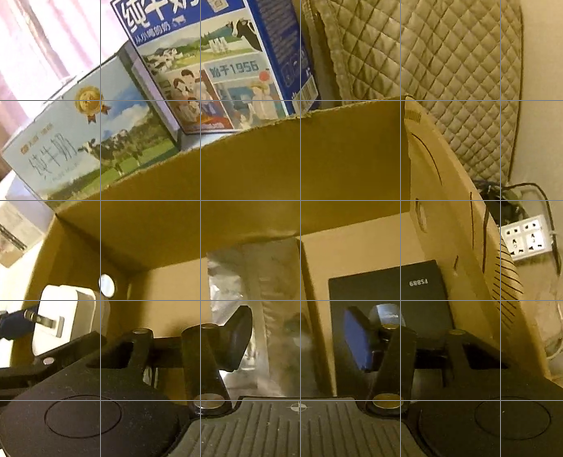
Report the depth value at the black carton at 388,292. 190 millimetres
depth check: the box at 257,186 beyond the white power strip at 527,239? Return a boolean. false
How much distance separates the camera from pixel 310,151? 215 millimetres
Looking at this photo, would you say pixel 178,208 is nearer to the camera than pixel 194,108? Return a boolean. true
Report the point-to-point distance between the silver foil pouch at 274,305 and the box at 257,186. 93 millimetres
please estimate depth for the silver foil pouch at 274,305 222 millimetres
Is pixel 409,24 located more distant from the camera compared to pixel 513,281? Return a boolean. true
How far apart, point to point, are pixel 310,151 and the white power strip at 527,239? 494 millimetres
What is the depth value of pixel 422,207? 221 millimetres
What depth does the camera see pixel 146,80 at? 387 millimetres
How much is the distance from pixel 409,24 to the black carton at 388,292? 414 millimetres
